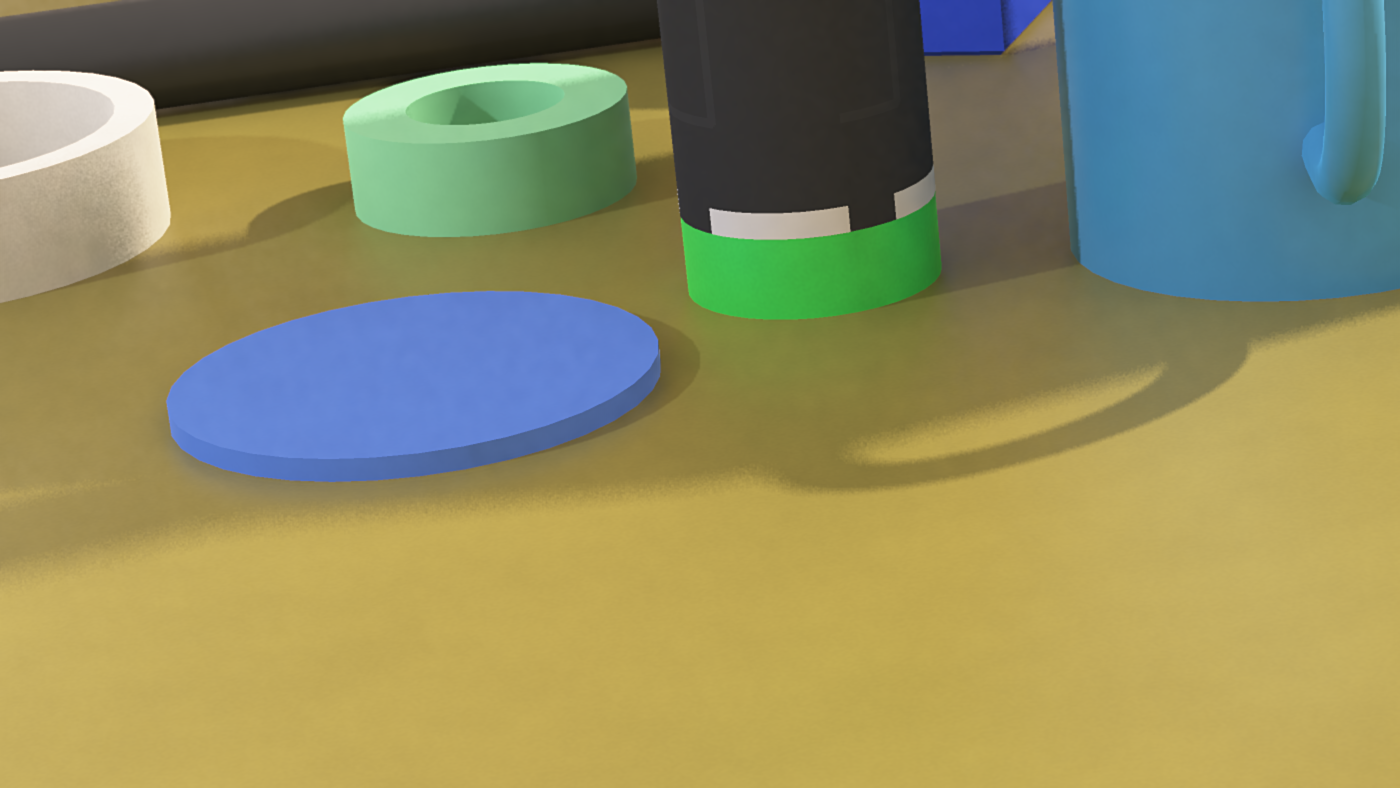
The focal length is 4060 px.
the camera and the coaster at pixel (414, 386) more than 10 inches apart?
Yes.
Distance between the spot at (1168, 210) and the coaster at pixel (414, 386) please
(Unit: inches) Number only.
5.3
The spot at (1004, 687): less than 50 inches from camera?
Yes.
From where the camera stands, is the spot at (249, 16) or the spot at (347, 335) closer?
spot at (347, 335)
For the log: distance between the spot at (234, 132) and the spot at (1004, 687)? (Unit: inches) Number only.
14.4
